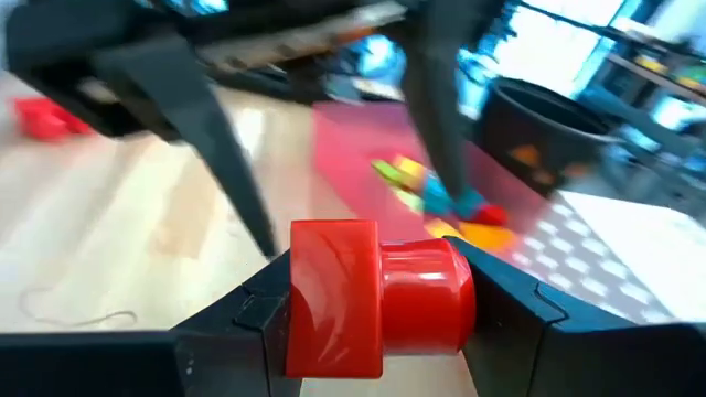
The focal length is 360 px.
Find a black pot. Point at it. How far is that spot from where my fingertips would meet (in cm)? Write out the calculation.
Where the fingertips would meet: pixel (387, 258), depth ≈ 10.9 cm
Black pot: pixel (543, 136), depth ≈ 39.9 cm
Ahead = object depth - fingertip depth = 39.9 - 10.9 = 29.0 cm
Right of the fingertips ≈ 20.2 cm
Down from the fingertips ≈ -8.6 cm
Total distance = √(ahead² + right² + down²) = √(29.0² + 20.2² + (-8.6)²) = 36.4 cm
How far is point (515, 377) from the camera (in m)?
0.07
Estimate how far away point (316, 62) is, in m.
0.16
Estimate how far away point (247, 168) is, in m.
0.12
